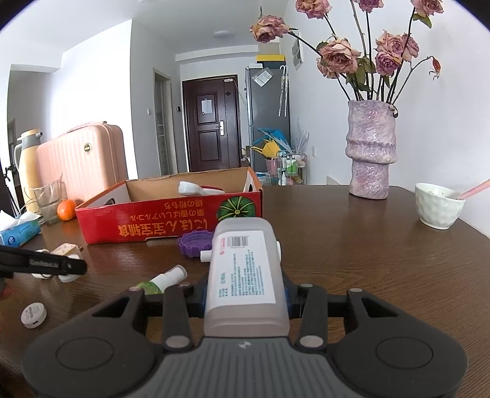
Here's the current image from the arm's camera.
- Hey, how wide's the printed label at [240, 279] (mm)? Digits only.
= 28
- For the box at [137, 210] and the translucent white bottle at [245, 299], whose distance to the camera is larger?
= box
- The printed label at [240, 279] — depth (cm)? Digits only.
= 9.9
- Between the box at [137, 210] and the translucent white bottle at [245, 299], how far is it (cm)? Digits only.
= 29.3
